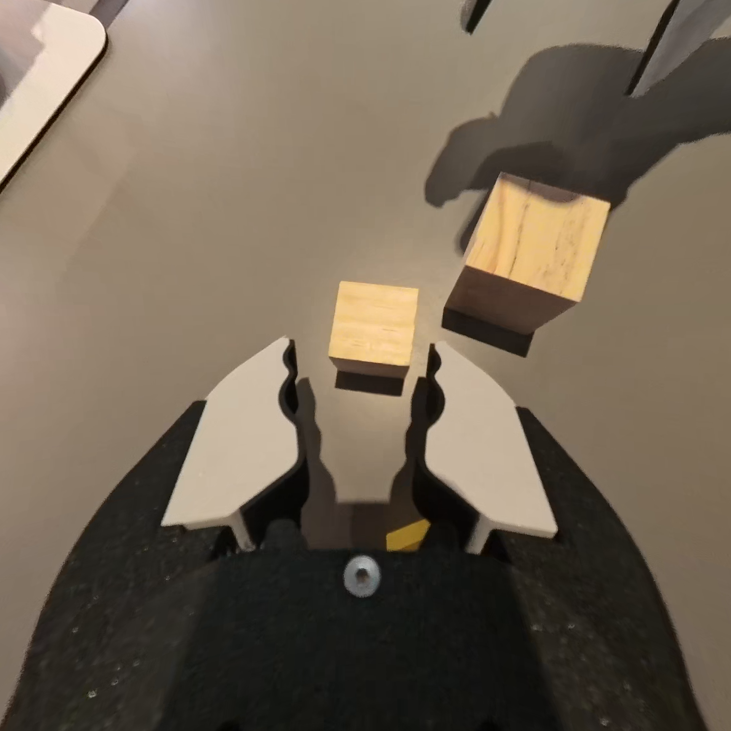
**Question:** The point at (650, 204) vs the point at (500, 534), which is nearer the lens?
**Answer:** the point at (500, 534)

**Question:** Seen from the camera, which is farther off, the point at (64, 93) or the point at (686, 520)?
**Answer:** the point at (64, 93)

**Question:** Estimate the distance between the camera and the point at (55, 256). I need it in centimeters.
**Answer:** about 20.7 centimetres

**Question:** In this picture, how far from the camera is the point at (672, 277) in centimeters?
**Answer:** about 17.9 centimetres

**Question:** Say whether the point at (371, 166) is located less than 15 centimetres from the camera that shot this.
**Answer:** no

**Question:** Could you tell me how far apart the point at (500, 534) and the point at (55, 256) really are in centimeters?
**Answer:** about 29.7 centimetres

